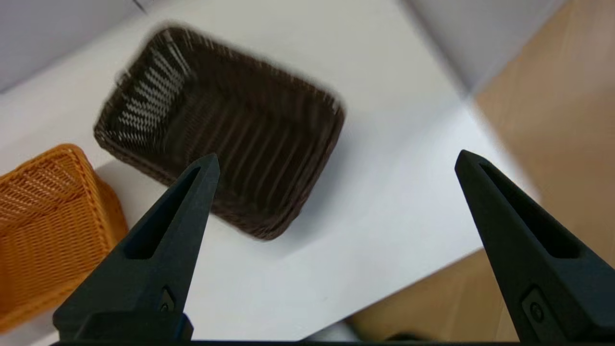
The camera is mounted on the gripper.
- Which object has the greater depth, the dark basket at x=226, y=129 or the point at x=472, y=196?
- The dark basket at x=226, y=129.
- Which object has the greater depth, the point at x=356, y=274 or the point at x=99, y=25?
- The point at x=99, y=25.
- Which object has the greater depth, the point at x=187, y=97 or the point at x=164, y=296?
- The point at x=187, y=97.
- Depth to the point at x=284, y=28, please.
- ~0.531 m.
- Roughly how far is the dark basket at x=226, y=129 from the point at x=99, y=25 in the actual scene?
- ~0.334 m.
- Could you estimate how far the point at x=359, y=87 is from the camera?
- ~0.492 m.
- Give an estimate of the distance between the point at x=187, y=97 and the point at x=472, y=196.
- ~0.500 m.
